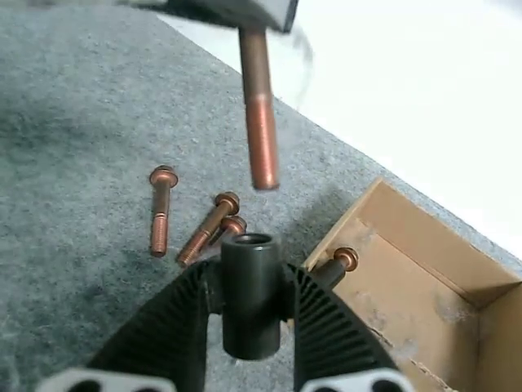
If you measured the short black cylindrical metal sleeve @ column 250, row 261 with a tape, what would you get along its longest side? It's 3.9 cm long.
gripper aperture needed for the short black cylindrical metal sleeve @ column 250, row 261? I'd say 1.7 cm.
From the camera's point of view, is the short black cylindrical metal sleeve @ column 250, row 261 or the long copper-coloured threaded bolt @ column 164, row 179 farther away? The long copper-coloured threaded bolt, by depth.
